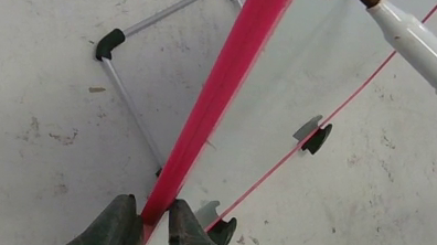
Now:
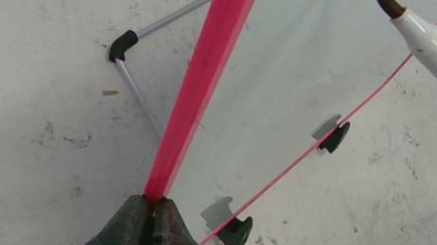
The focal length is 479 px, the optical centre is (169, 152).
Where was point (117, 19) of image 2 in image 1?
[105, 15]
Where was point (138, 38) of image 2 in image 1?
[125, 36]
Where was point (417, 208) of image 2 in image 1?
[392, 209]
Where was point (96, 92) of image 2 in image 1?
[82, 88]
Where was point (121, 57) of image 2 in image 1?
[108, 56]
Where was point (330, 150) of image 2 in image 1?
[312, 151]
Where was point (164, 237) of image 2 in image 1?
on the gripper
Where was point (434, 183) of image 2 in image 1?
[408, 185]
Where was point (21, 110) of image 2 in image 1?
[6, 106]
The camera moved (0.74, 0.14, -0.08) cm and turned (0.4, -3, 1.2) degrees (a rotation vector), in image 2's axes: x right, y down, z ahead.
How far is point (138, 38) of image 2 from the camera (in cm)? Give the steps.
Same point in image 1: (125, 36)
Lens distortion: small
With the camera's turn undone = (125, 36) rotated by (-0.4, 3, -1.2) degrees = (148, 41)
Disparity in x = 148 - 138 = 10 px
Pixels from centre = 148 - 169 = -21 px
Depth = (focal length * move right - pixels from centre * move ahead) / disparity = (479 * 0.74 - (-21) * (-0.08)) / 10 = (354.46 - 1.68) / 10 = 352.78 / 10 = 35.3 cm
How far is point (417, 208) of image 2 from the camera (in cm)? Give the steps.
Same point in image 1: (392, 209)
Lens distortion: small
With the camera's turn undone = (392, 209) rotated by (-0.4, 3, -1.2) degrees = (425, 209)
Disparity in x = 425 - 417 = 8 px, too small to triangulate
Depth ≈ 51.5 cm
